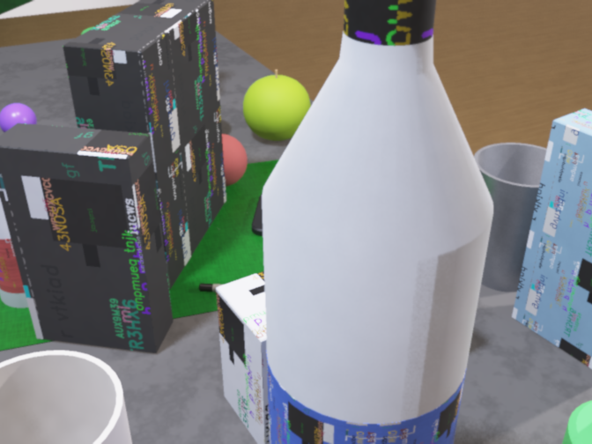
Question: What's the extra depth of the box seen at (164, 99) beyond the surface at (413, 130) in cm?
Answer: 30.8 cm behind.

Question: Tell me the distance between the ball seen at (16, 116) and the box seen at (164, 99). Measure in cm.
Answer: It comes to 37.8 cm.

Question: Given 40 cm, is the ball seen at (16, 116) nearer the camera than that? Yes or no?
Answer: No

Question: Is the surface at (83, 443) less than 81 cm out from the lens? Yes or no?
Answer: Yes

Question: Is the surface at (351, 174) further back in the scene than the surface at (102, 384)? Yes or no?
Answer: No

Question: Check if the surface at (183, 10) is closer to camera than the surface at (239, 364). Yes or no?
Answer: No

